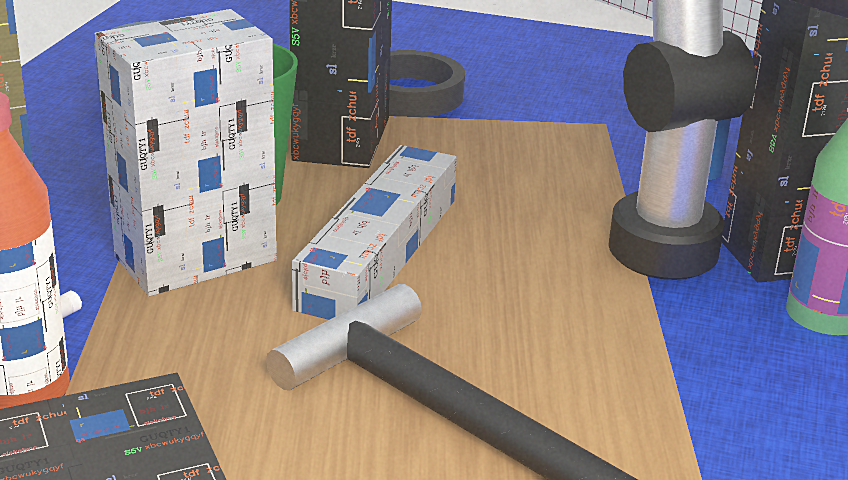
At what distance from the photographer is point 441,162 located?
39.00 inches

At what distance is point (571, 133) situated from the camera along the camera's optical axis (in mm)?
1138

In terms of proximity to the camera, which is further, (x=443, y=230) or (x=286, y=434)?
(x=443, y=230)

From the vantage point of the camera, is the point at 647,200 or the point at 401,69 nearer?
the point at 647,200

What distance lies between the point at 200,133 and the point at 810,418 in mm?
421

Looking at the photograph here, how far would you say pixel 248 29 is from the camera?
862mm

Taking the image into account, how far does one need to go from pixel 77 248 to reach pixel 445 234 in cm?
26.5

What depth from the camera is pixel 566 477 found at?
71.8 cm

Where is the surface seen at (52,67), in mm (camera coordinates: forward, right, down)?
(1225, -344, -160)

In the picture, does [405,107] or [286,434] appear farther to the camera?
[405,107]

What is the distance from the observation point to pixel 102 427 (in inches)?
29.59

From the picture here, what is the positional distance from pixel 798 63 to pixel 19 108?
52.6 centimetres

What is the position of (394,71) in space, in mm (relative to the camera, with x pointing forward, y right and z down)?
(1228, -27, -156)

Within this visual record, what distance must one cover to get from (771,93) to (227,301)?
0.39 metres

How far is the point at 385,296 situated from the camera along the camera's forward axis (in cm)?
85.1

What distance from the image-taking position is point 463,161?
108.3 cm

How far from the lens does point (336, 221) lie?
0.91 meters
